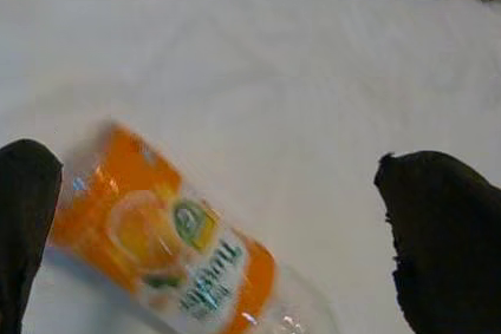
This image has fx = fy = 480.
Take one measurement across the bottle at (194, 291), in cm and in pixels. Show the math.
Actual span ≈ 6.3 cm
Endpoints: (159, 332), (245, 234)
Apparent span = √((245 − 159)² + (332 − 234)²) = 130 px
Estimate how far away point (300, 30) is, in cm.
39.2
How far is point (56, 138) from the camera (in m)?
0.238
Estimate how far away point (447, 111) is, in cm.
47.2
